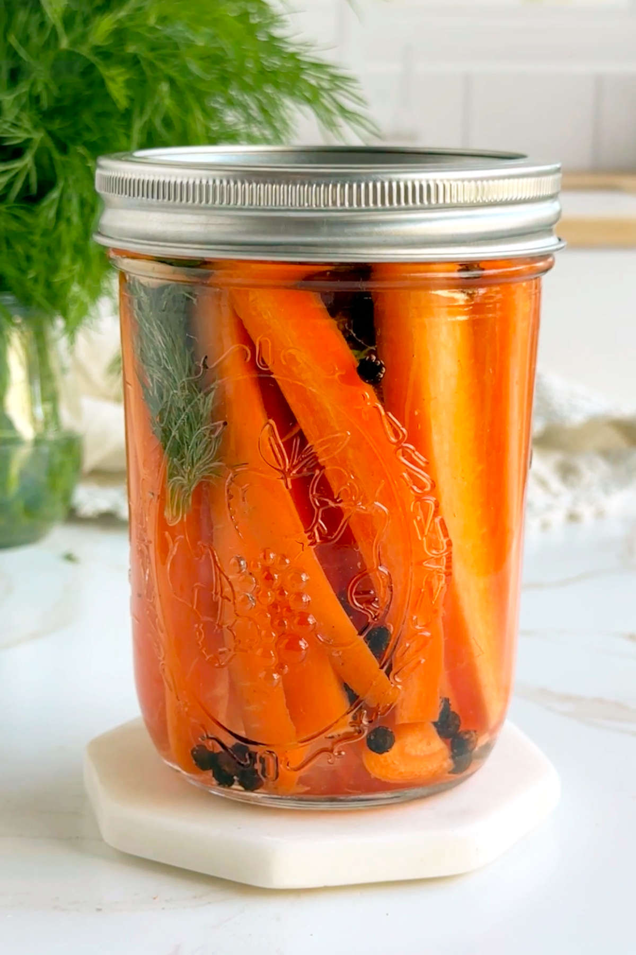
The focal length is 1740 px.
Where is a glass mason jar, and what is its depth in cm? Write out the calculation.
Position in the image: (326, 458)
Edges: (321, 802), (331, 153)
Apparent size = sqrt((331 - 321)^2 + (802 - 153)^2) = 649 px
Actual size: about 12.8 cm
Distance from the camera = focal length * actual size / apparent size = 1740 * 12.8 / 649 = 34.3 cm
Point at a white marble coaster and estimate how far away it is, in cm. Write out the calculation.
Position in the image: (313, 835)
Edges: (95, 812), (553, 808)
Apparent size = sqrt((553 - 95)^2 + (812 - 808)^2) = 458 px
Actual size: about 9.4 cm
Distance from the camera = focal length * actual size / apparent size = 1740 * 9.4 / 458 = 35.7 cm
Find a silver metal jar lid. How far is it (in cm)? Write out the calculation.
Position in the image: (328, 203)
Edges: (103, 200), (557, 207)
Apparent size = sqrt((557 - 103)^2 + (207 - 200)^2) = 454 px
Actual size: about 8.6 cm
Distance from the camera = focal length * actual size / apparent size = 1740 * 8.6 / 454 = 33.0 cm
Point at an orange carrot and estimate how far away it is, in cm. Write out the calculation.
Position in the image: (171, 584)
Edges: (122, 294), (191, 768)
Apparent size = sqrt((191 - 122)^2 + (768 - 294)^2) = 479 px
Actual size: about 9.8 cm
Distance from the camera = focal length * actual size / apparent size = 1740 * 9.8 / 479 = 35.6 cm
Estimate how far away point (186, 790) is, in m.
0.37
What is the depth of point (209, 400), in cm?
34.1
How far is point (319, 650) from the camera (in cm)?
34.5
